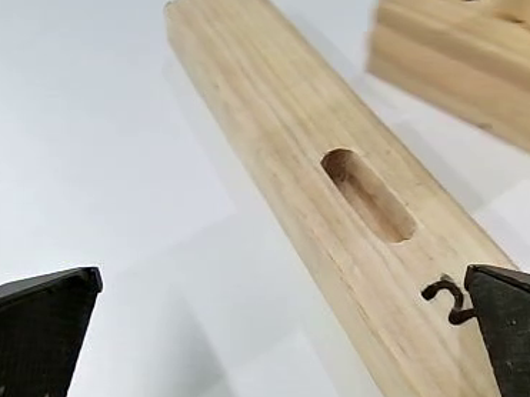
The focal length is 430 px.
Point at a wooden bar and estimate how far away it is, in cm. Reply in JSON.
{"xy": [323, 156], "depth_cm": 13.6}
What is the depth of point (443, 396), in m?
0.094
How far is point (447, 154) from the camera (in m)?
0.169
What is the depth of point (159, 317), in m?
0.136
